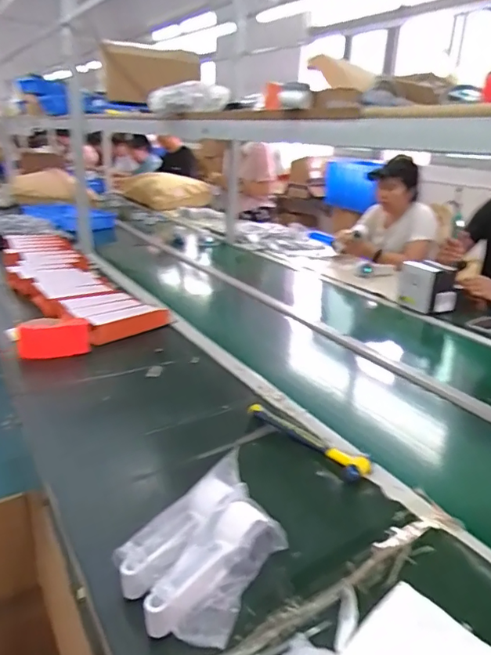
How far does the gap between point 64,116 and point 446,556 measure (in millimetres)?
2031

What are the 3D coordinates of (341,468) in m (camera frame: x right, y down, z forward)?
(0.152, 0.220, 0.739)

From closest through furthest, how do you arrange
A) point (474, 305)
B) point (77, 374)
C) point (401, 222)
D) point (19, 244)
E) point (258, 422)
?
point (258, 422) < point (77, 374) < point (474, 305) < point (19, 244) < point (401, 222)

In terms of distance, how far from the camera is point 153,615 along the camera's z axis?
1.653 ft

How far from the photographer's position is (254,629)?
0.510 metres

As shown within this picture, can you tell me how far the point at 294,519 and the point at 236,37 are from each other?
2230 millimetres

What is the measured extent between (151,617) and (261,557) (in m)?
0.134

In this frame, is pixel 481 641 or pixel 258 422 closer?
pixel 481 641

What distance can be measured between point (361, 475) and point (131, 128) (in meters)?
1.203

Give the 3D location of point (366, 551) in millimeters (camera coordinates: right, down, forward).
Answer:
(154, 281, 595)

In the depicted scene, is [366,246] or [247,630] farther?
[366,246]

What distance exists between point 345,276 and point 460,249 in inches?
19.72

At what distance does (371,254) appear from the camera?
6.300 ft

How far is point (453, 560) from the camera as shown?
22.19 inches

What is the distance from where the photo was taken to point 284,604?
1.754ft

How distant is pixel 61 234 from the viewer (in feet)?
7.265

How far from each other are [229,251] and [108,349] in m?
1.551

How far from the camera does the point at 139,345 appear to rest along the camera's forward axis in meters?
1.179

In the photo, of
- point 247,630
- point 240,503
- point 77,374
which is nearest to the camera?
point 247,630

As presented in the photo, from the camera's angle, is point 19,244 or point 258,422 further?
point 19,244

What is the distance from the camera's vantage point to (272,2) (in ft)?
6.529

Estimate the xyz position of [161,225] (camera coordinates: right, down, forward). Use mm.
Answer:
(-480, -596, 2740)

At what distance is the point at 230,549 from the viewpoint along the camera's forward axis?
54.7 cm
